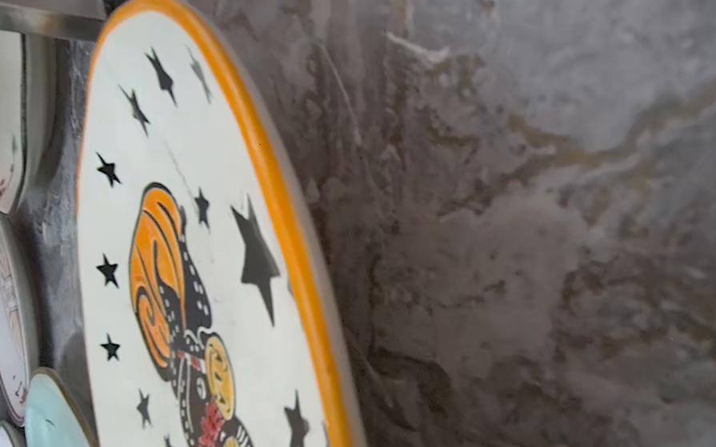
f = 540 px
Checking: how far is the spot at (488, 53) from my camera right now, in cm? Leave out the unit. 10.0
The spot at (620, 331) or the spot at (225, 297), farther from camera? spot at (225, 297)
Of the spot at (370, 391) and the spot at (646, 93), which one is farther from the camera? spot at (370, 391)
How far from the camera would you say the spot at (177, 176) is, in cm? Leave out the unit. 14.9
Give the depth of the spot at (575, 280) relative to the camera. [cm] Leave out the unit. 9.0
